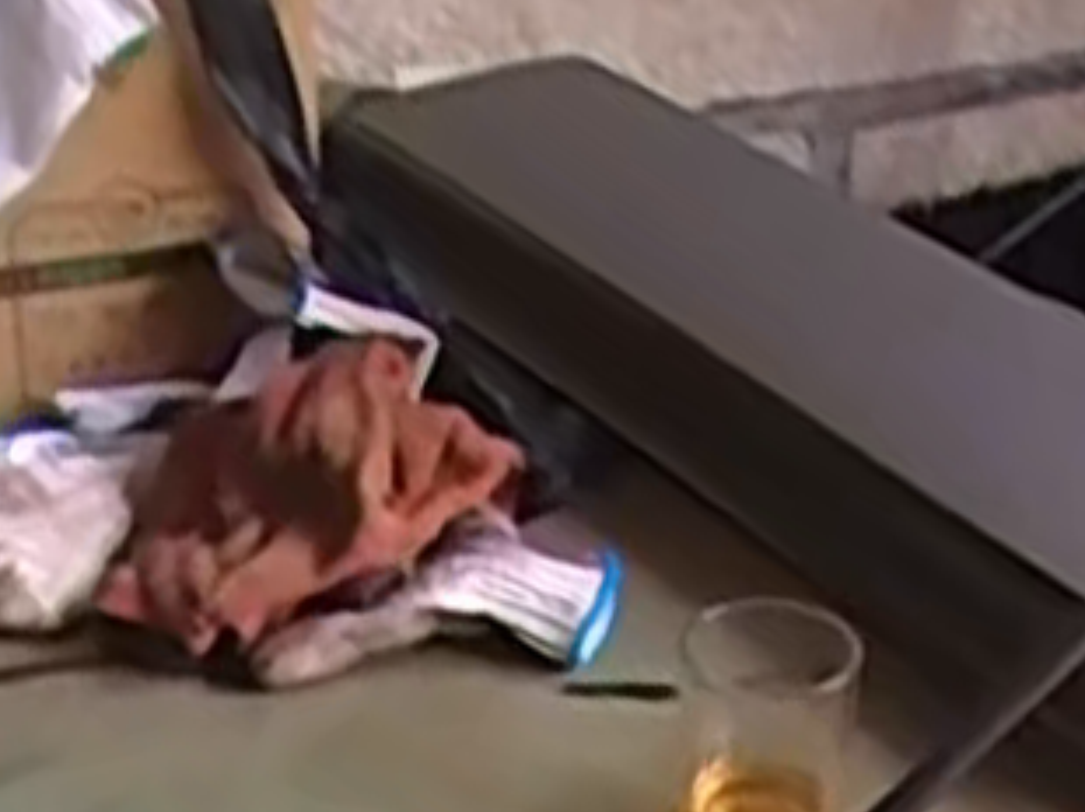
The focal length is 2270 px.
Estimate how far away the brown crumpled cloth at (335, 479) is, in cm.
86.8
